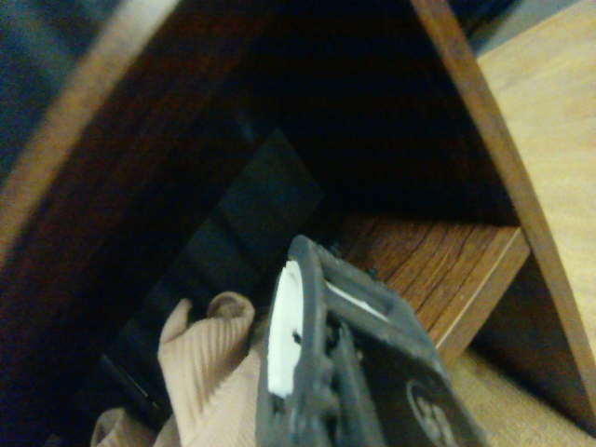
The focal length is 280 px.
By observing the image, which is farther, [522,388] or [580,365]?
[522,388]

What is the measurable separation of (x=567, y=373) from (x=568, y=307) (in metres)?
0.047

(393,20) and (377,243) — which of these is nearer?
(393,20)

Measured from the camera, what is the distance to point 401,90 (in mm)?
115

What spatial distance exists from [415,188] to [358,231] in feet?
0.241

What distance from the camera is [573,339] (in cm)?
11.9

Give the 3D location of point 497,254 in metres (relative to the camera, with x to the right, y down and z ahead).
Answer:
(0.091, 0.020, 0.110)

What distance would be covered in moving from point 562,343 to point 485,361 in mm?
92

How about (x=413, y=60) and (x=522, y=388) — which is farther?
(x=522, y=388)

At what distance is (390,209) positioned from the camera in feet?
0.662

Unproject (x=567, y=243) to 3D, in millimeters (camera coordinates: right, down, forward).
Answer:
(234, 30, 212)

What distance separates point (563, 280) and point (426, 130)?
87 millimetres

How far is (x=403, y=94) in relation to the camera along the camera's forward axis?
116mm

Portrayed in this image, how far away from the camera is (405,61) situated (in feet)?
0.338

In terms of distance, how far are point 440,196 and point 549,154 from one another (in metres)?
0.236

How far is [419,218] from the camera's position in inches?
6.62

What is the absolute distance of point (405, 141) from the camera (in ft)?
0.448

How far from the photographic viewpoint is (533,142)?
29.1 cm

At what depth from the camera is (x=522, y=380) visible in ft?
0.570

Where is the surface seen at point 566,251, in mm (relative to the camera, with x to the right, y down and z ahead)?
(230, 36, 209)
